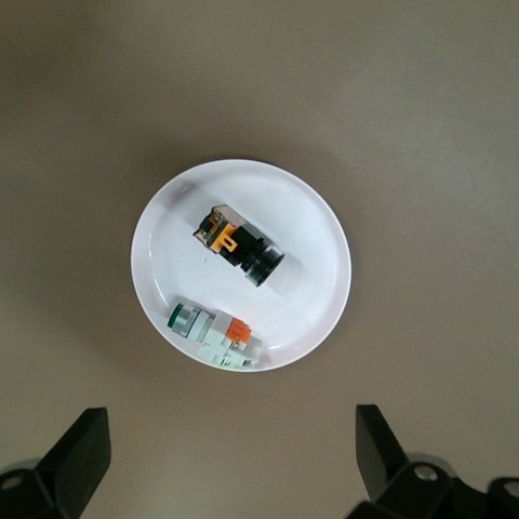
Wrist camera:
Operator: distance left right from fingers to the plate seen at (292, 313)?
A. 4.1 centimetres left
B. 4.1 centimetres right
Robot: B
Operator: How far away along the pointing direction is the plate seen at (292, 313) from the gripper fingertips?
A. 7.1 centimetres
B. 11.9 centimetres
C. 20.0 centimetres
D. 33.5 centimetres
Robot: C
